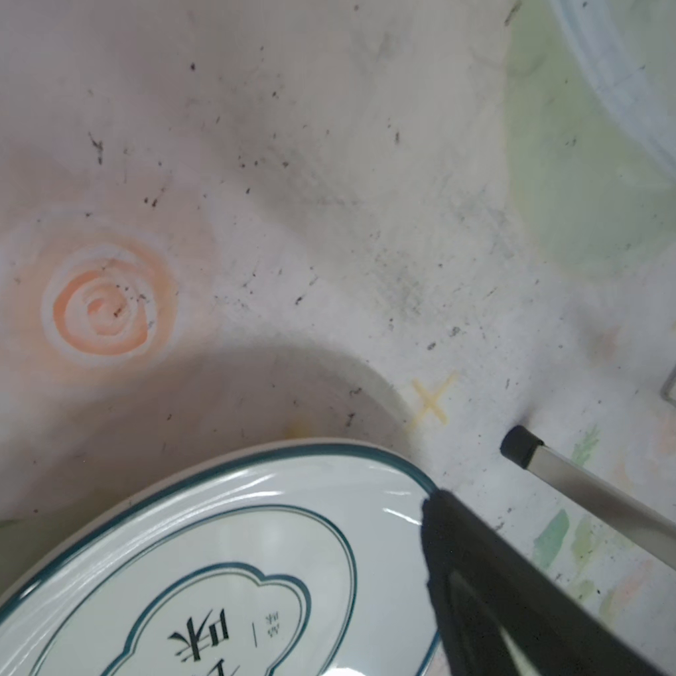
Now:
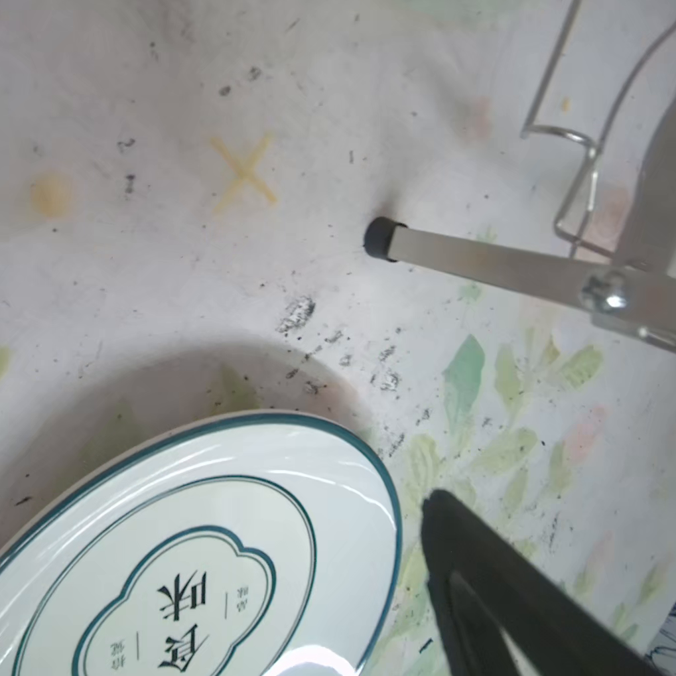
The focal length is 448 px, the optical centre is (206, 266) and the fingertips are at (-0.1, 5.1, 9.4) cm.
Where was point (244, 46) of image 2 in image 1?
[453, 313]
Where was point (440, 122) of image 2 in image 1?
[578, 350]
